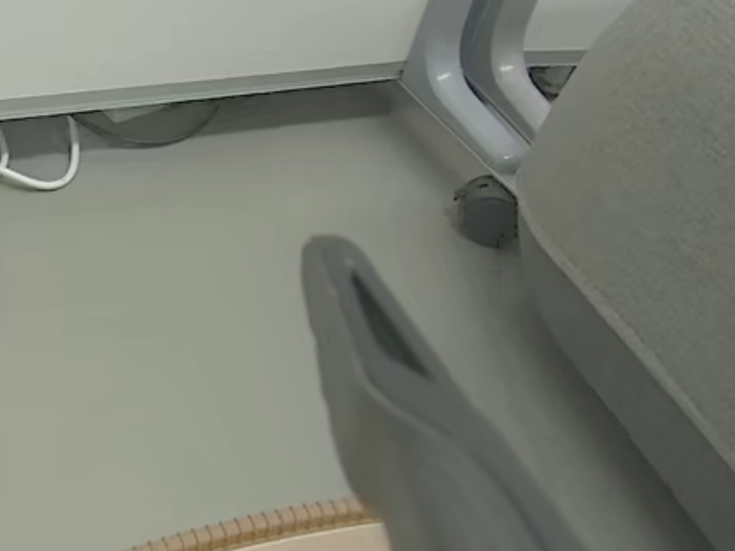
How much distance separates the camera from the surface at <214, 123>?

Approximately 80.5 centimeters.

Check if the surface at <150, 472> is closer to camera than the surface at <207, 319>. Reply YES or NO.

YES.

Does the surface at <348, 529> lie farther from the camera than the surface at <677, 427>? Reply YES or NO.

NO.

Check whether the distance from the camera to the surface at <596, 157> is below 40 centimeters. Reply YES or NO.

NO.

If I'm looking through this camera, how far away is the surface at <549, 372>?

Approximately 70.1 centimeters.

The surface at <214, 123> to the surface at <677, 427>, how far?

Approximately 47.4 centimeters.

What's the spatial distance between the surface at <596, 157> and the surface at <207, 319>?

Approximately 29.0 centimeters.

